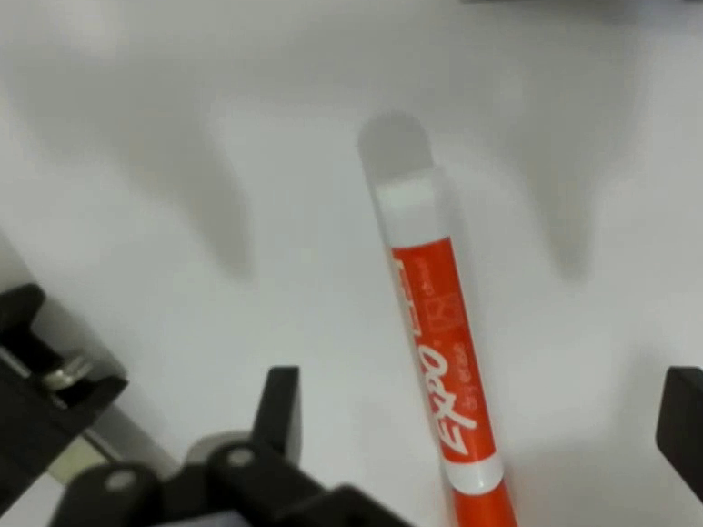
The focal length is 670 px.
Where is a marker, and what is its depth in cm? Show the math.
Pixel: (446, 342)
Edges: (418, 363), (474, 351)
Apparent span = √((474 - 418)² + (363 - 351)²) = 57 px
Real span ≈ 1.6 cm
Depth = focal length · real span / apparent span = 670 · 1.6 / 57 = 18.8 cm
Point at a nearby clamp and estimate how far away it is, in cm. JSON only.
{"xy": [6, 401], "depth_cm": 17.5}
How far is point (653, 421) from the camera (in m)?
0.202
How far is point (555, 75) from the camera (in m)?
0.171
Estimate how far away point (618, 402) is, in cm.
20.0
